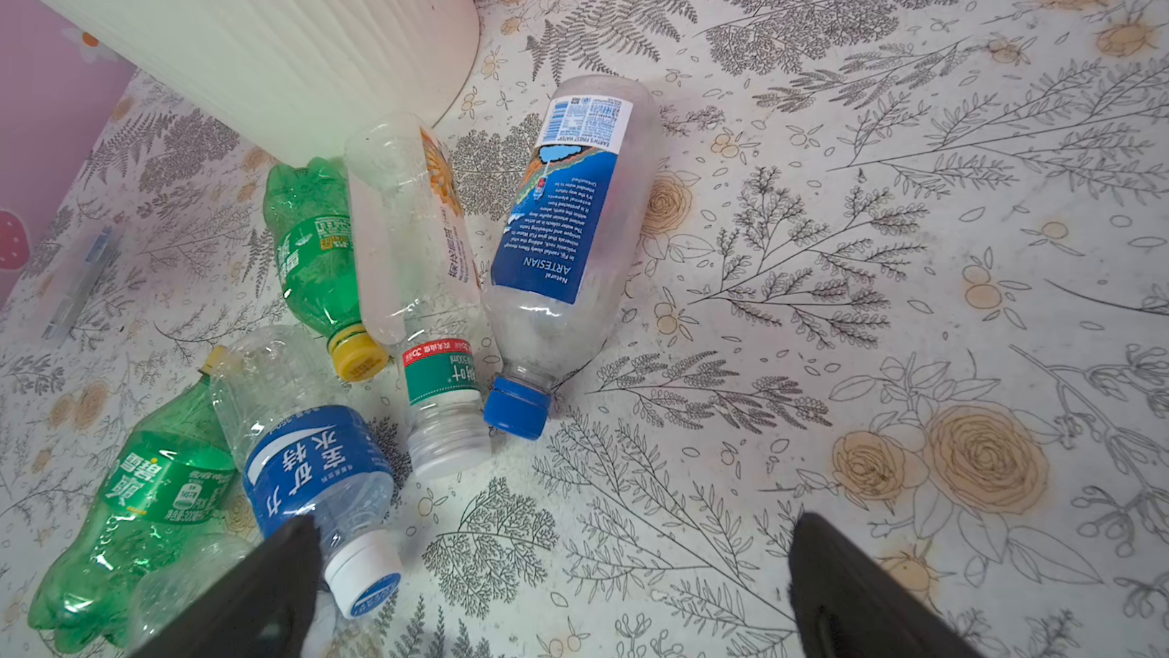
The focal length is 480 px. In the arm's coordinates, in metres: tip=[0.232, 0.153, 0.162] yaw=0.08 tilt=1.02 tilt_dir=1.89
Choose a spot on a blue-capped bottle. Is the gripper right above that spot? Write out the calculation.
Blue-capped bottle: at (565, 251)
Going straight down, the gripper lands at: (670, 550)
Gap right in the picture ≈ -0.023 m
Gap up in the picture ≈ 0.114 m
Picture right, in the arm's axes = (cos(yaw), sin(yaw)) = (cos(0.08), sin(0.08)) = (0.997, 0.080)
Picture up, in the arm's axes = (-sin(yaw), cos(yaw)) = (-0.080, 0.997)
Move = gap right · picture right + gap up · picture up = -0.023 · (0.997, 0.080) + 0.114 · (-0.080, 0.997) = (-0.032, 0.112) m
Goal = tip + move = (0.232, 0.153) + (-0.032, 0.112) = (0.200, 0.265) m
Length of the move = √((-0.032)² + 0.112²) = 0.116 m
Lined up (within 0.02 m)? 0.116 ≥ 0.02, so no
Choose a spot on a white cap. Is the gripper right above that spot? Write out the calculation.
White cap: at (359, 572)
Going straight down, the gripper lands at: (670, 550)
Gap right in the picture ≈ -0.135 m
Gap up in the picture ≈ -0.007 m
Picture right, in the arm's axes = (cos(yaw), sin(yaw)) = (cos(0.08), sin(0.08)) = (0.997, 0.080)
Picture up, in the arm's axes = (-sin(yaw), cos(yaw)) = (-0.080, 0.997)
Move = gap right · picture right + gap up · picture up = -0.135 · (0.997, 0.080) + (-0.007) · (-0.080, 0.997) = (-0.134, -0.018) m
Goal = tip + move = (0.232, 0.153) + (-0.134, -0.018) = (0.098, 0.135) m
Length of the move = √((-0.134)² + (-0.018)²) = 0.135 m
Lined up (within 0.02 m)? 0.135 ≥ 0.02, so no
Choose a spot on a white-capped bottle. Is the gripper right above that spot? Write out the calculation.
White-capped bottle: at (417, 272)
Going straight down, the gripper lands at: (670, 550)
Gap right in the picture ≈ -0.109 m
Gap up in the picture ≈ 0.123 m
Picture right, in the arm's axes = (cos(yaw), sin(yaw)) = (cos(0.08), sin(0.08)) = (0.997, 0.080)
Picture up, in the arm's axes = (-sin(yaw), cos(yaw)) = (-0.080, 0.997)
Move = gap right · picture right + gap up · picture up = -0.109 · (0.997, 0.080) + 0.123 · (-0.080, 0.997) = (-0.119, 0.114) m
Goal = tip + move = (0.232, 0.153) + (-0.119, 0.114) = (0.113, 0.267) m
Length of the move = √((-0.119)² + 0.114²) = 0.165 m
Lined up (within 0.02 m)? 0.165 ≥ 0.02, so no
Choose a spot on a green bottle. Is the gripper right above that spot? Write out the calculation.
Green bottle: at (307, 212)
Going straight down, the gripper lands at: (670, 550)
Gap right in the picture ≈ -0.203 m
Gap up in the picture ≈ 0.184 m
Picture right, in the arm's axes = (cos(yaw), sin(yaw)) = (cos(0.08), sin(0.08)) = (0.997, 0.080)
Picture up, in the arm's axes = (-sin(yaw), cos(yaw)) = (-0.080, 0.997)
Move = gap right · picture right + gap up · picture up = -0.203 · (0.997, 0.080) + 0.184 · (-0.080, 0.997) = (-0.217, 0.167) m
Goal = tip + move = (0.232, 0.153) + (-0.217, 0.167) = (0.015, 0.320) m
Length of the move = √((-0.217)² + 0.167²) = 0.274 m
Lined up (within 0.02 m)? 0.274 ≥ 0.02, so no
